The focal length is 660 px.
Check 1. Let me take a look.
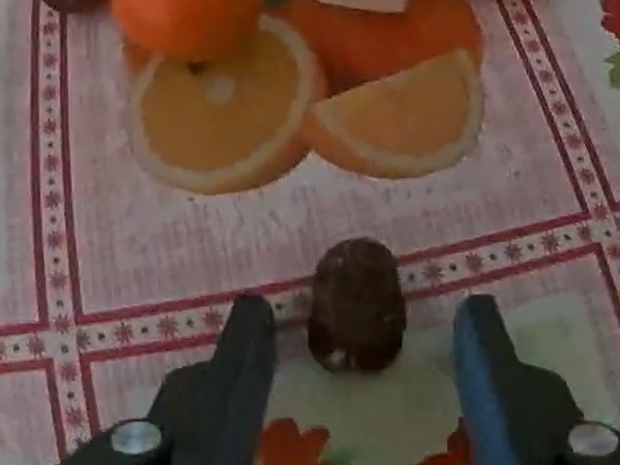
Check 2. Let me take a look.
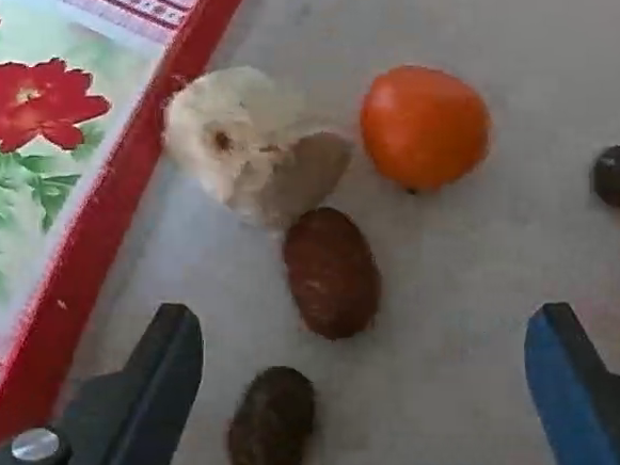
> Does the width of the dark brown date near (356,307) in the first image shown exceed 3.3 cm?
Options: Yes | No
No
